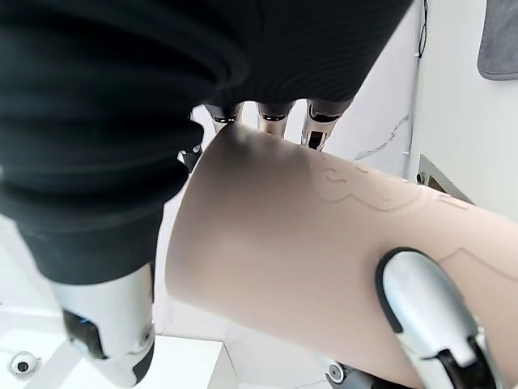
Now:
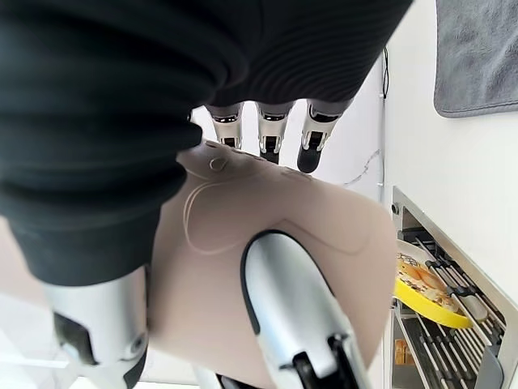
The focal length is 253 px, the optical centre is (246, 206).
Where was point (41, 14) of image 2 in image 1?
on the gripper
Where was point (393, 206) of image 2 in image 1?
[419, 175]
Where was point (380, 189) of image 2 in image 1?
[405, 157]
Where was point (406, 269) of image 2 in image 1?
hidden
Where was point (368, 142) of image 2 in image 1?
[397, 107]
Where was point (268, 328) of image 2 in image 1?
moved
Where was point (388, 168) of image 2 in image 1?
[417, 136]
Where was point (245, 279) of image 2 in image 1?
moved
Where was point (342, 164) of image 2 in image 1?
[367, 130]
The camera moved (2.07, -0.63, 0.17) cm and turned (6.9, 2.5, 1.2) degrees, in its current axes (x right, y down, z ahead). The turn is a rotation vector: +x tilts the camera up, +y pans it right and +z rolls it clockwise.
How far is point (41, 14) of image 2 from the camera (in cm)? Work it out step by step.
In image 1: it moves with the camera, so can't triangulate
Depth ≈ 3.7 cm
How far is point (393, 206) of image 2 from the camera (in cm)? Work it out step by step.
In image 1: (419, 175)
Lens distortion: small
Corrected for the turn = (419, 175) rotated by (-6.9, -2.5, -1.2) degrees = (402, 203)
Parallax in x = 402 - 393 = 9 px, too small to triangulate
Depth ≈ 61.7 cm
